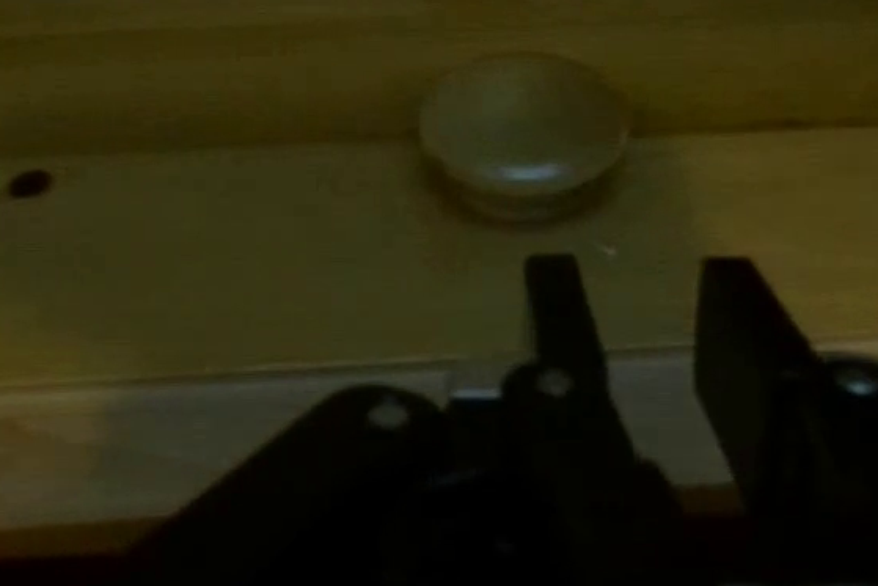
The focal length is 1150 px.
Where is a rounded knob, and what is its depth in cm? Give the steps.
Pixel: (526, 113)
Endpoints: (420, 137), (627, 137)
Size in the image = 627 - 420 = 207 px
True size ~ 4.3 cm
Depth = focal length * true size / size in the image = 1150 * 4.3 / 207 = 23.9 cm
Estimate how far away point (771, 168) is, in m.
0.25
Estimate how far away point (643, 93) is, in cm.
27.4
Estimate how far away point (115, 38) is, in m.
0.30
